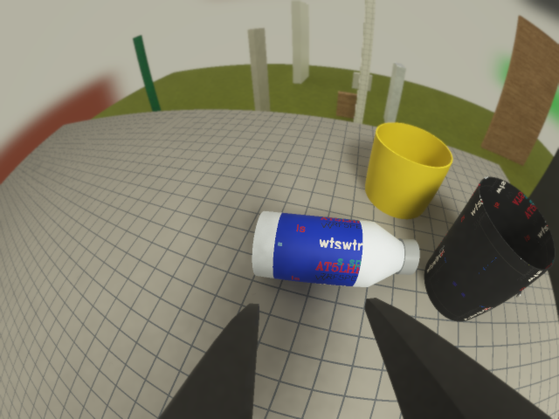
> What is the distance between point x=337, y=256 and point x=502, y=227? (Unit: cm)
17 centimetres.
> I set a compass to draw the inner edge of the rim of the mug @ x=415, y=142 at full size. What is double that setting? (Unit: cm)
9 centimetres.
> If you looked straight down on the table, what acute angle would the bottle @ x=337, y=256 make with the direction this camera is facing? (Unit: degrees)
78 degrees.
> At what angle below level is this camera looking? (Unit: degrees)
47 degrees.
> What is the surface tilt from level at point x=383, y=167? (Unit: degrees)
89 degrees.
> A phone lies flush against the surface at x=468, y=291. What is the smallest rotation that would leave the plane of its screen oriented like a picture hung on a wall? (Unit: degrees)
2 degrees.
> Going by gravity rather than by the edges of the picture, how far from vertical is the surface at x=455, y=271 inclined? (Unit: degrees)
2 degrees.
